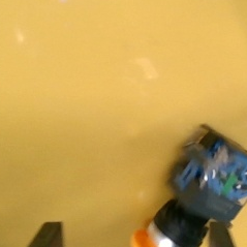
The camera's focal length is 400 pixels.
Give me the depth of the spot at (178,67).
It's 21.0 centimetres away.
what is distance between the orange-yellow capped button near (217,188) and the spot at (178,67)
Close to 6.6 centimetres.
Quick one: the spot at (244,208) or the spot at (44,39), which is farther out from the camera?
The spot at (244,208) lies farther out.
